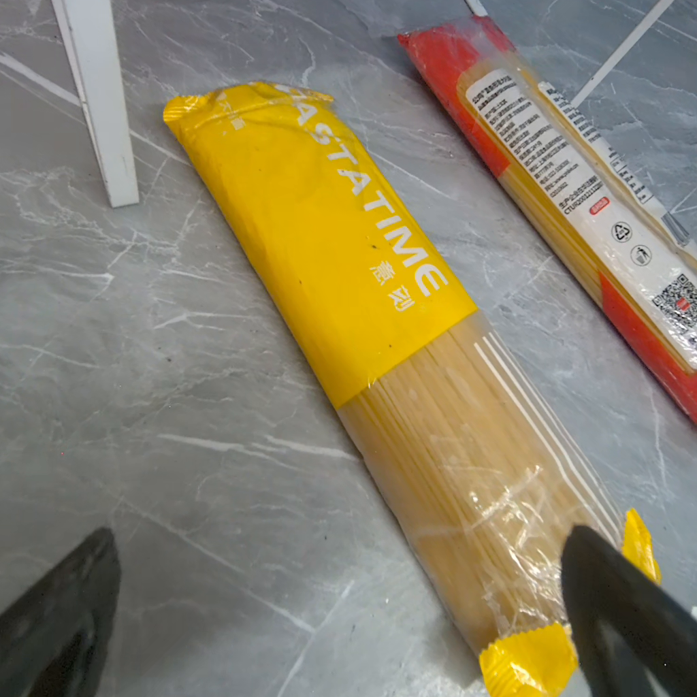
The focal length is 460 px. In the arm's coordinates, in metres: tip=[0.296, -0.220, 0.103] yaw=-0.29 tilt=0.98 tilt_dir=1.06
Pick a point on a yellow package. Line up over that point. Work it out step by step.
Yellow package: at (489, 484)
Where the gripper would land: (273, 550)
Offset right in the image ≈ 0.074 m
Offset up in the image ≈ 0.021 m
Image right, in the arm's axes = (cos(yaw), sin(yaw)) = (cos(-0.29), sin(-0.29)) = (0.958, -0.286)
Image up, in the arm's axes = (-sin(yaw), cos(yaw)) = (0.286, 0.958)
Move = offset right × image right + offset up × image up = 0.074 × (0.958, -0.286) + 0.021 × (0.286, 0.958) = (0.077, -0.001) m
New position = tip + move = (0.296, -0.220) + (0.077, -0.001) = (0.373, -0.221) m
Length of the move = √(0.077² + (-0.001)²) = 0.077 m
Lined up to begin with (within 0.02 m)? 0.077 ≥ 0.02, so no
